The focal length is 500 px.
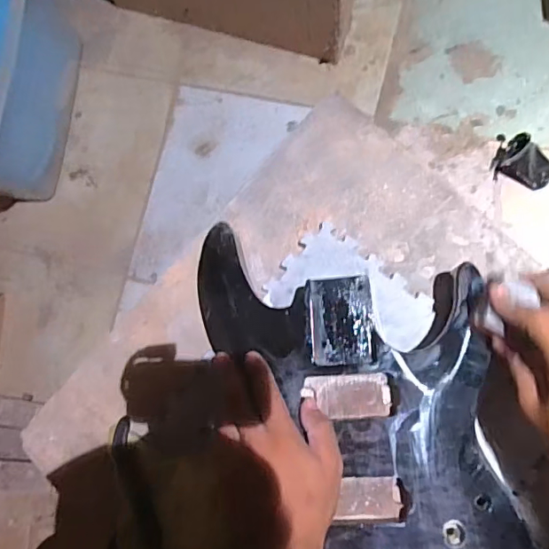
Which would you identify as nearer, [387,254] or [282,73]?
[387,254]

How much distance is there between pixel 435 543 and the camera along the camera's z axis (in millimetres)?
402

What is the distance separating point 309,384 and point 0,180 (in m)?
0.76

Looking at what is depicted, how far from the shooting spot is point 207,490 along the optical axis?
42.5 cm

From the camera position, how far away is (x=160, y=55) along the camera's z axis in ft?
3.35

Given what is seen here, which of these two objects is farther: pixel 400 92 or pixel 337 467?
pixel 400 92

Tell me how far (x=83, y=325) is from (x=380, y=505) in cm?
72.0

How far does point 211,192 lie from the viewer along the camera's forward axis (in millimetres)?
980

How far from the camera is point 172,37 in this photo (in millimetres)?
1021

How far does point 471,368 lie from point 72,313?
2.560 ft

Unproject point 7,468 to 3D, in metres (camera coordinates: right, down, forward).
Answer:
(-0.468, 0.341, 0.859)

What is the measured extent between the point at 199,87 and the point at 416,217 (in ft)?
2.13

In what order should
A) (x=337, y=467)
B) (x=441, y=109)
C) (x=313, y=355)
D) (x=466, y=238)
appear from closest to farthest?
(x=337, y=467)
(x=313, y=355)
(x=466, y=238)
(x=441, y=109)

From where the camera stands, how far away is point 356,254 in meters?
0.50

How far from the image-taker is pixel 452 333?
0.43 metres

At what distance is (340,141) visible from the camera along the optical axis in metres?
0.52

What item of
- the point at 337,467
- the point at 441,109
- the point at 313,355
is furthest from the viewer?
the point at 441,109

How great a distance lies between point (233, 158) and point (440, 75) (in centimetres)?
41.6

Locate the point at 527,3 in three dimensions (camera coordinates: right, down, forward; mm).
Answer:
(468, -501, 943)

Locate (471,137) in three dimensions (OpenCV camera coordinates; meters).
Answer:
(0.360, -0.250, 0.921)

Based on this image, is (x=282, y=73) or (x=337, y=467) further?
(x=282, y=73)

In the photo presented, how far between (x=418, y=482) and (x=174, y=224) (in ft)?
2.29

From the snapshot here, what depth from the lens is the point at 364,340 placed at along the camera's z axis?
450 millimetres
